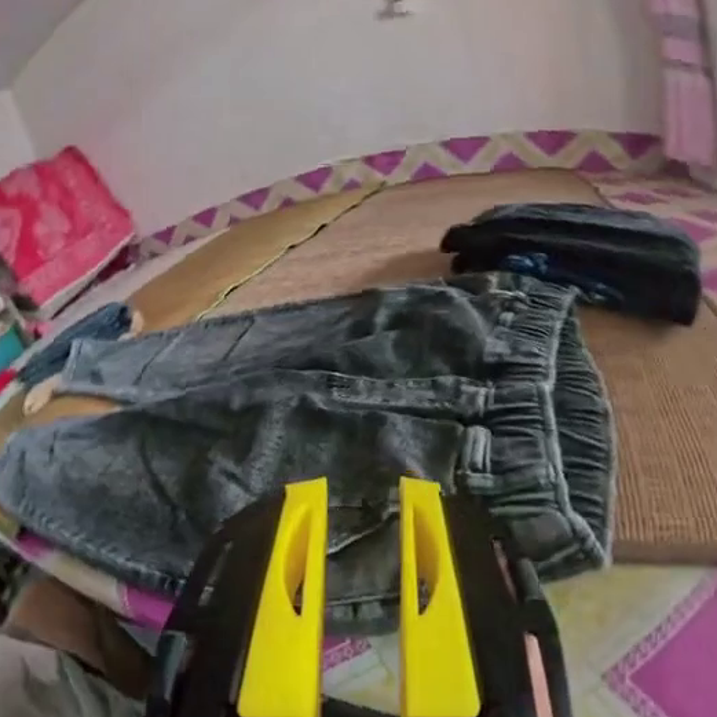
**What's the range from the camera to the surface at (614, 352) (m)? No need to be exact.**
0.37 meters

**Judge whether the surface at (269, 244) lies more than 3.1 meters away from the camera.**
No

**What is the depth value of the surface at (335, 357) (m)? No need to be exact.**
0.44 meters

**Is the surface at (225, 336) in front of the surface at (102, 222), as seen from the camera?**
Yes

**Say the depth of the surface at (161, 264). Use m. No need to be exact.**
1.89 meters

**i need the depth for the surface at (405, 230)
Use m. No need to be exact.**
0.97 meters

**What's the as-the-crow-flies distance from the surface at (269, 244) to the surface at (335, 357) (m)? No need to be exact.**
0.94 meters

